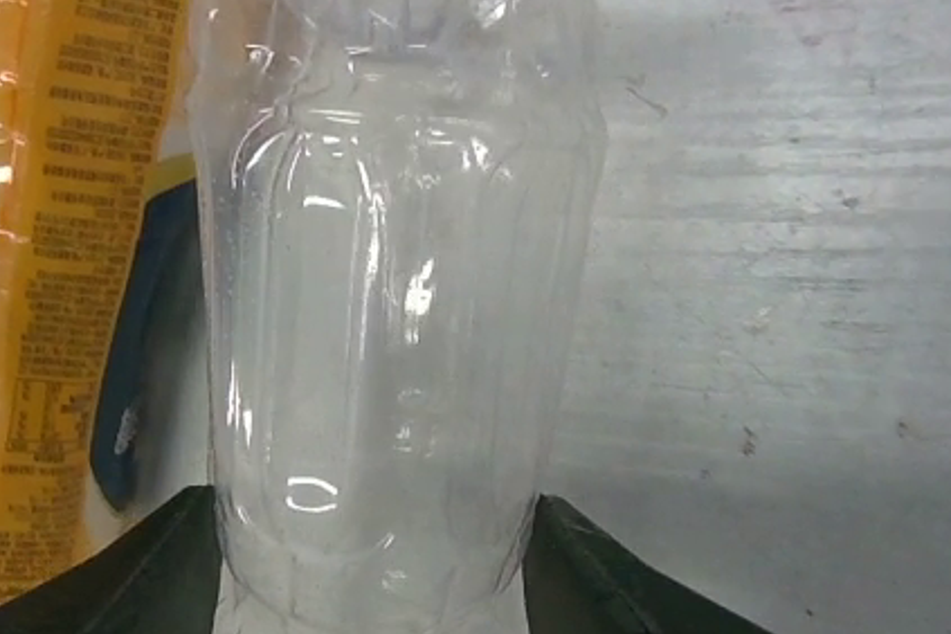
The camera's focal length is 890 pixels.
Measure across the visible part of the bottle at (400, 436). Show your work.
Actual size ≈ 6.2 cm
Edge pixels: (212, 436), (551, 436)
Size in pixels = 551 - 212 = 339 px
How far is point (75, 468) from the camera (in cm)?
20.7
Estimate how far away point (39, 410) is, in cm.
19.4
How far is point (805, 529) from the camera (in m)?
0.146
